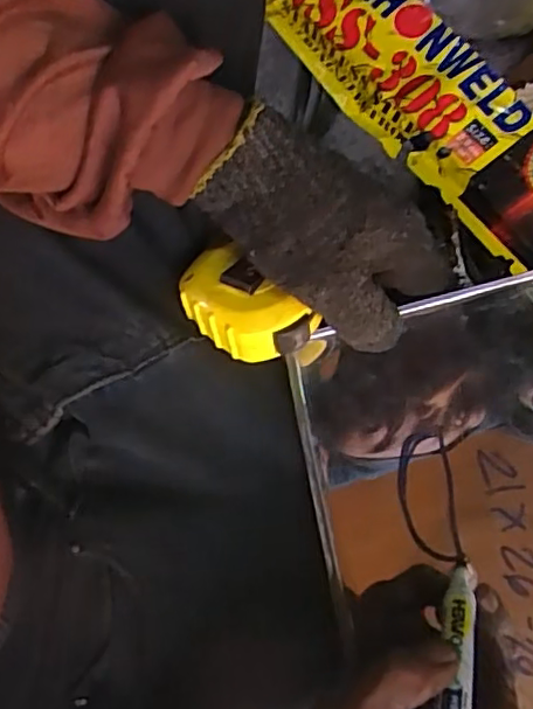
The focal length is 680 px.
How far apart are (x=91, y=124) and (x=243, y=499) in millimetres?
192

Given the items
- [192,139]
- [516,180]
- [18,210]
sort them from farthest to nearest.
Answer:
1. [516,180]
2. [18,210]
3. [192,139]

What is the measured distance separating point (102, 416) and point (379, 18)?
0.943 ft

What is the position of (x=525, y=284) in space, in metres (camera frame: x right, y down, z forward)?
(0.125, -0.034, 0.325)

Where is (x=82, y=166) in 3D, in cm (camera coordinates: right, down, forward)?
(-8.0, -8.2, 29.8)

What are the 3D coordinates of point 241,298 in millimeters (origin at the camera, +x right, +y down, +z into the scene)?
(-12, -27, 328)

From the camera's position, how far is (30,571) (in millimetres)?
337

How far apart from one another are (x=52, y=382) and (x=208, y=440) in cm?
8.5

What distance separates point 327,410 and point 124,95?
0.183m

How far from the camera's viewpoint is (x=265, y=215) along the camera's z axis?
300mm

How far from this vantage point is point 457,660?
27.7 centimetres

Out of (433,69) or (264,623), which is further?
(433,69)

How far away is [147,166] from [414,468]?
0.197m

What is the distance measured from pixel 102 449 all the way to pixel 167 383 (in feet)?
0.167

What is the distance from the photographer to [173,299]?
1.146ft

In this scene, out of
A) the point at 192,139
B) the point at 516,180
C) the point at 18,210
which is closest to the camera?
the point at 192,139

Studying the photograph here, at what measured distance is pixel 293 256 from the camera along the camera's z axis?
0.299 m

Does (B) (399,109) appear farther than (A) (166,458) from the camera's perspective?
Yes

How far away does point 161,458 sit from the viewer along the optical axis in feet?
1.164

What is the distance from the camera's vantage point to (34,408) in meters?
0.363

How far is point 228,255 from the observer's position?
346 mm

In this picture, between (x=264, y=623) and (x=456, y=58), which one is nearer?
(x=264, y=623)

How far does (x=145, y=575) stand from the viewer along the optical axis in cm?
33.7
